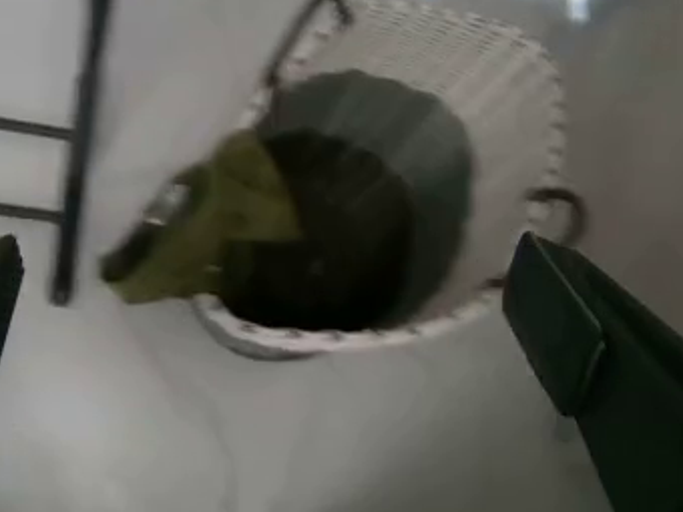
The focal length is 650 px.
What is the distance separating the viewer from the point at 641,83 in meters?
1.227

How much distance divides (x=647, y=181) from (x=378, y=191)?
1.479ft

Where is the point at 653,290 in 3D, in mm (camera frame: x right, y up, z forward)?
(488, -56, 1139)

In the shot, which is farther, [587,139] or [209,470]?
[587,139]

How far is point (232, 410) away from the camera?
101.1 centimetres

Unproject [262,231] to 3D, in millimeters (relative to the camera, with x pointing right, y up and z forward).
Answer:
(-75, 22, 601)

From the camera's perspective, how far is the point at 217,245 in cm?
57.2

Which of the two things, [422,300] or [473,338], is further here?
[473,338]

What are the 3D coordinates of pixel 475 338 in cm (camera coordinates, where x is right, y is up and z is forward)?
(23.4, -15.0, 123.6)

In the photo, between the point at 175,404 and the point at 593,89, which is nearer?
the point at 175,404

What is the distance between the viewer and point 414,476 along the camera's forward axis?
43.91 inches

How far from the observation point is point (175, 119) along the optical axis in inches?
43.26

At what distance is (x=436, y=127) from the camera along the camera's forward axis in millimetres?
974

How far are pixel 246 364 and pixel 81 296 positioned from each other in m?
0.285

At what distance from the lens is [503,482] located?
1.182 m

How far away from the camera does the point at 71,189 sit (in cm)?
96.2

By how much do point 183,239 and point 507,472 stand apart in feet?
2.779

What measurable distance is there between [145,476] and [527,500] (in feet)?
2.197

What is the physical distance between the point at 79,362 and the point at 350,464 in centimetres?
46.8

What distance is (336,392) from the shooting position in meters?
1.095

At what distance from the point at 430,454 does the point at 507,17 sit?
3.058 ft

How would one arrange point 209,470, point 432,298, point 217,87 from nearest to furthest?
1. point 432,298
2. point 209,470
3. point 217,87

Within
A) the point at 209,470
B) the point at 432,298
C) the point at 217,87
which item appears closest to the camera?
the point at 432,298
